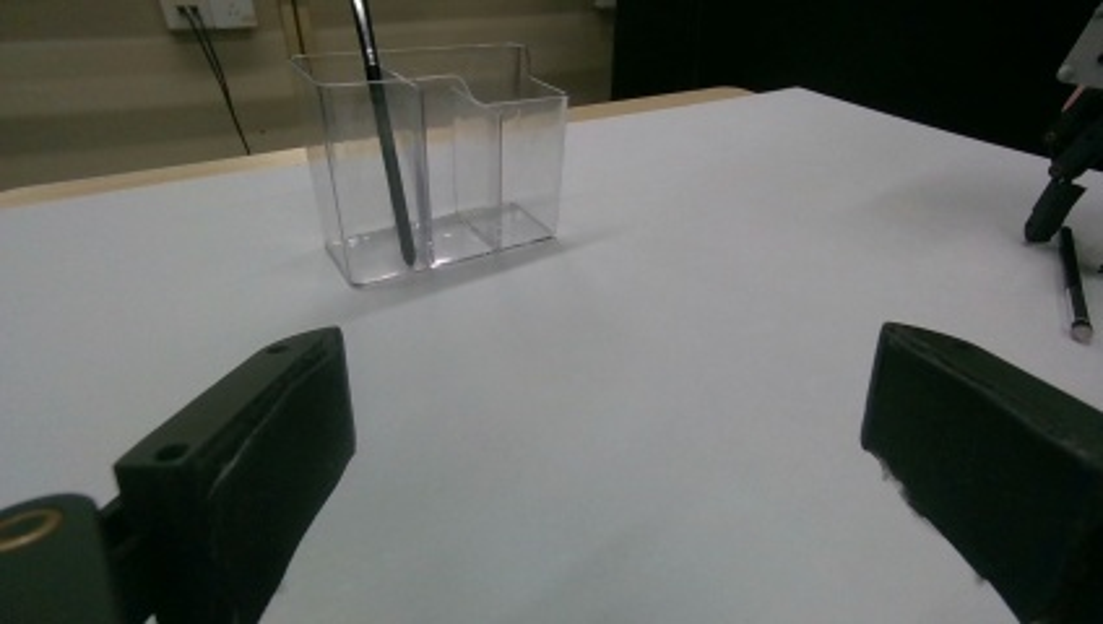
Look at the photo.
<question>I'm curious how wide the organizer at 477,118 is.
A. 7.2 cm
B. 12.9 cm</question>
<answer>B. 12.9 cm</answer>
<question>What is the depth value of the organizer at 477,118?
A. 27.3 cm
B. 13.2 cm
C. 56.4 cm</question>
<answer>A. 27.3 cm</answer>
